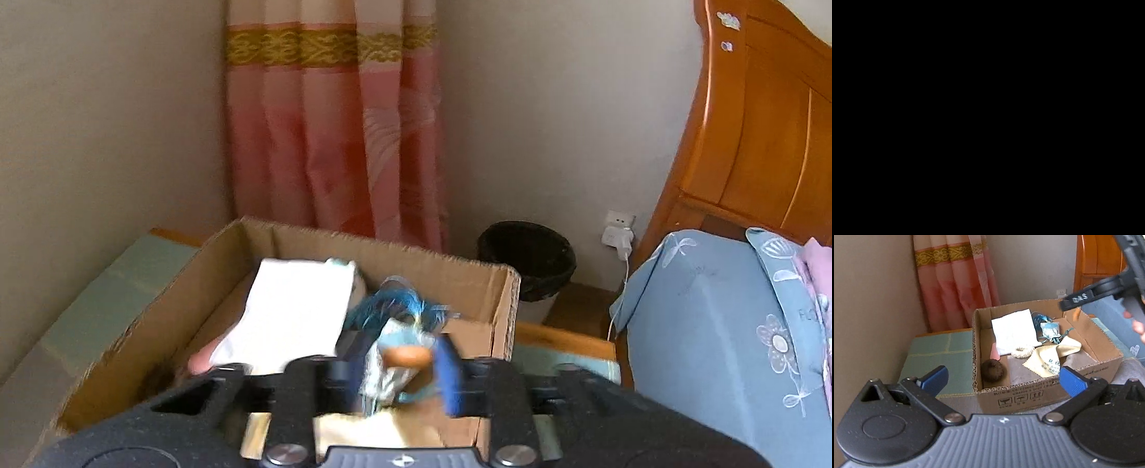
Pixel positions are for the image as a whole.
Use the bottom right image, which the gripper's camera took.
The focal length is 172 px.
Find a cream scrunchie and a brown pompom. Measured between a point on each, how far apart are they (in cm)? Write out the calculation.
Cream scrunchie: pixel (1022, 352), depth ≈ 32.1 cm
Brown pompom: pixel (993, 369), depth ≈ 30.4 cm
Gap in the image plane ≈ 6.2 cm
Depth gap = 32.1 - 30.4 = 1.7 cm
Distance = √(gap in the image plane² + depth gap²) = √(6.2² + 1.7²) = 6.4 cm
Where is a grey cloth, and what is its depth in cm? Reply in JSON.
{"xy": [1133, 374], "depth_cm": 28.1}
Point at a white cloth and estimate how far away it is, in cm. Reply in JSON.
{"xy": [1015, 328], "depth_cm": 38.9}
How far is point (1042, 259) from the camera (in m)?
1.07
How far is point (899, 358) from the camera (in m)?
0.39
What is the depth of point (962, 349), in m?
0.40
